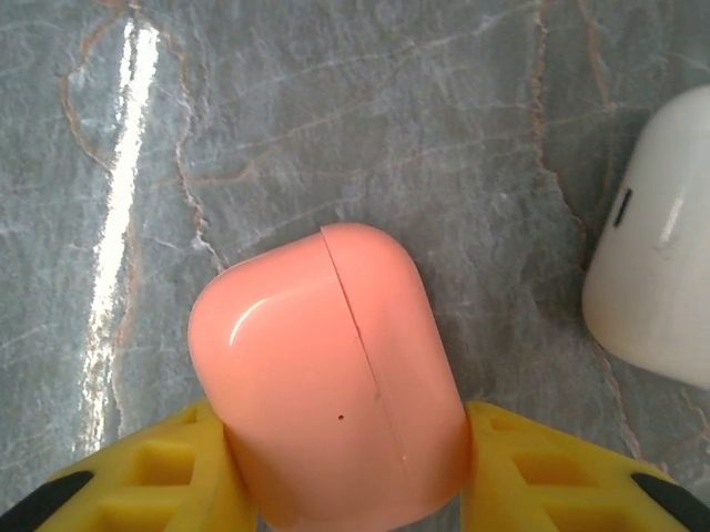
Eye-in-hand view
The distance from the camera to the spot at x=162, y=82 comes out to 0.087 m.
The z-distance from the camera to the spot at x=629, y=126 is 0.097 m.
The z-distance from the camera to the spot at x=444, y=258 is 0.096 m.
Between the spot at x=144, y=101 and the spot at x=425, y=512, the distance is 0.097 m.
